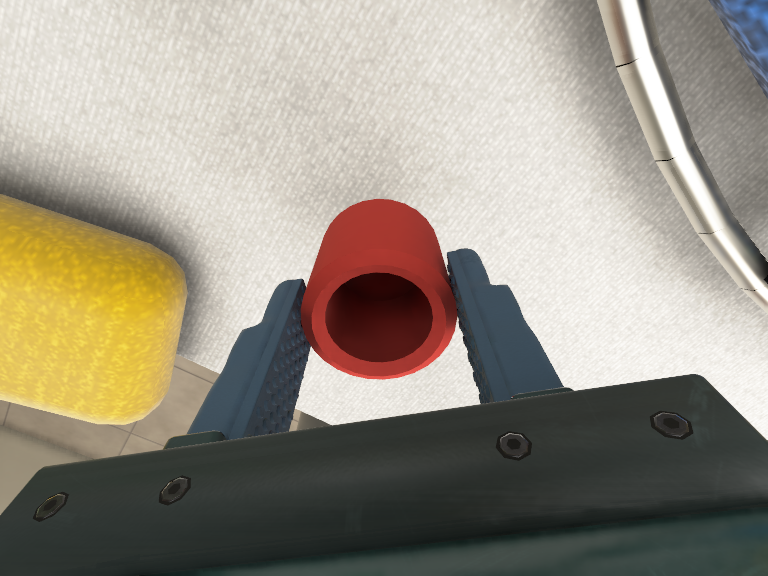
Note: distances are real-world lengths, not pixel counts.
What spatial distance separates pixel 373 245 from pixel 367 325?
0.047 meters

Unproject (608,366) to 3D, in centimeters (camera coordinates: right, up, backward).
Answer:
(15.3, -5.3, -27.8)

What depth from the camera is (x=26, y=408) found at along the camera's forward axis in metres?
1.316

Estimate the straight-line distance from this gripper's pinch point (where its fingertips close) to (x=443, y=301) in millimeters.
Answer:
31

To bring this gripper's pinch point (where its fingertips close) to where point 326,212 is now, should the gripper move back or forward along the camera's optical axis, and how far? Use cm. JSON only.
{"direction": "forward", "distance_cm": 7.4}

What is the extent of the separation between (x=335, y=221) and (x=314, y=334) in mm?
51

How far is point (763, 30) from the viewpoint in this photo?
123 millimetres

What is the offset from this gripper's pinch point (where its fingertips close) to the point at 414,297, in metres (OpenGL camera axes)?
(0.015, -0.004, -0.018)

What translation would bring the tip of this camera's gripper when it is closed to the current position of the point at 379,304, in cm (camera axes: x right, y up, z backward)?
(0.0, -0.7, -2.6)

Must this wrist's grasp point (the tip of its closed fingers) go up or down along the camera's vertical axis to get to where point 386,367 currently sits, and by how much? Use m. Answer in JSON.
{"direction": "down", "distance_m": 0.028}

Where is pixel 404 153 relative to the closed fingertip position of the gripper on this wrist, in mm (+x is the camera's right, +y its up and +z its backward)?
(12, 69, -58)

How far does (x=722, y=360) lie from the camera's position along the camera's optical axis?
0.903ft

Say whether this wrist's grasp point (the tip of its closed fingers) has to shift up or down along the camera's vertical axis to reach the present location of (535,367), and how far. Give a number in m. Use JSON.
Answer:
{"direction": "down", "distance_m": 0.017}

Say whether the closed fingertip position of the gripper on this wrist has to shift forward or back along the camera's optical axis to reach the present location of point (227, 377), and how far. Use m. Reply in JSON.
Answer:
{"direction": "back", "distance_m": 0.048}

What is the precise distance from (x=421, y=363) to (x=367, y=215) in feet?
0.187

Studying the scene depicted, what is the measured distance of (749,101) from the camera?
0.198 meters

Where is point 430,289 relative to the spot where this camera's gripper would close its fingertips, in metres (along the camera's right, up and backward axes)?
(0.016, 0.000, 0.025)

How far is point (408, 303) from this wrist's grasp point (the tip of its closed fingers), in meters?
0.023

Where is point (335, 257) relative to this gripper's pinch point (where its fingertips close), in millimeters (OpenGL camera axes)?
(-13, 9, 26)

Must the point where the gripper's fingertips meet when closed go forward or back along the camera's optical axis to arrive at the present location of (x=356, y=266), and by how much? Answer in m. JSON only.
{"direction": "back", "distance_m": 0.029}
